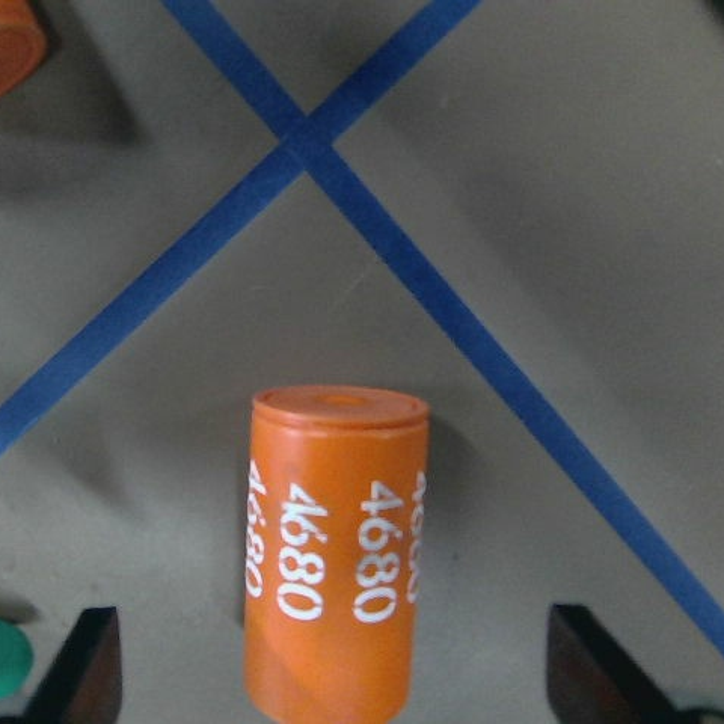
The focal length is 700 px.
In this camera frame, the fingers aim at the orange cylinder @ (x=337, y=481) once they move up.
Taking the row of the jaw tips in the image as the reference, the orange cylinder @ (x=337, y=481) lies above it.
